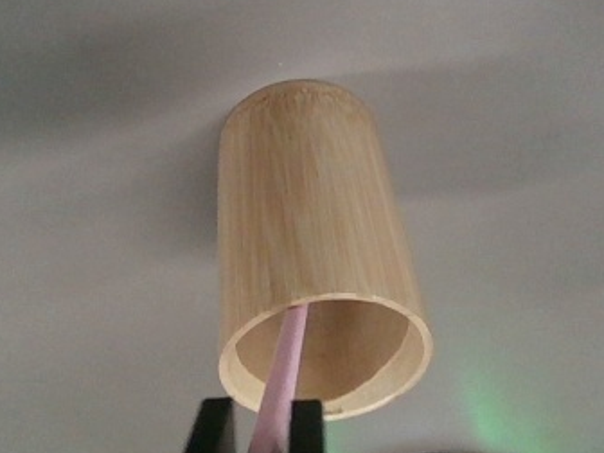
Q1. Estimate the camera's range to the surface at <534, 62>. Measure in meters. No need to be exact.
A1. 0.32 m.

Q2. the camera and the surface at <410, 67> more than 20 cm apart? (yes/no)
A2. Yes.

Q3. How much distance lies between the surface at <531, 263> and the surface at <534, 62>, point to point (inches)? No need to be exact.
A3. 6 in.

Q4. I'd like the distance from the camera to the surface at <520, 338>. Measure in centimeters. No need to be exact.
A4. 49 cm.

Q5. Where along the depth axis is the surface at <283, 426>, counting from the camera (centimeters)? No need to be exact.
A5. 17 cm.

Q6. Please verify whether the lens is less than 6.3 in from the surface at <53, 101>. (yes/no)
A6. No.

